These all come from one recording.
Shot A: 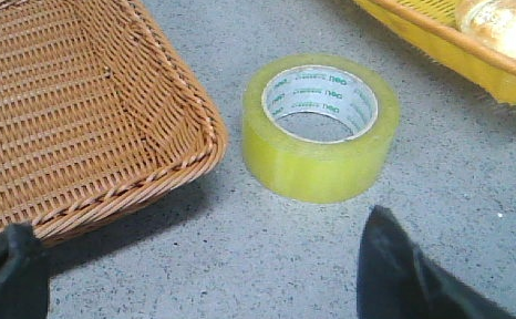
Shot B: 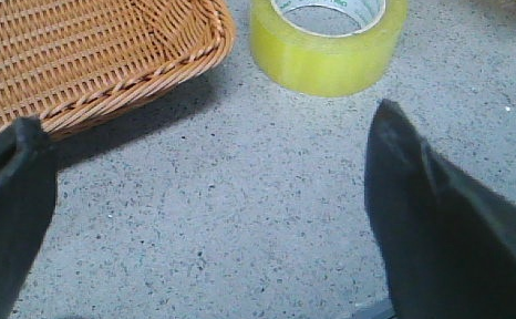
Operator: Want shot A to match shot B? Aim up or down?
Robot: Down
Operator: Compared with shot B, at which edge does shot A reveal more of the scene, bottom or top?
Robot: Top
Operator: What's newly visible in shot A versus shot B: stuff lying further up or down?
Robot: Up
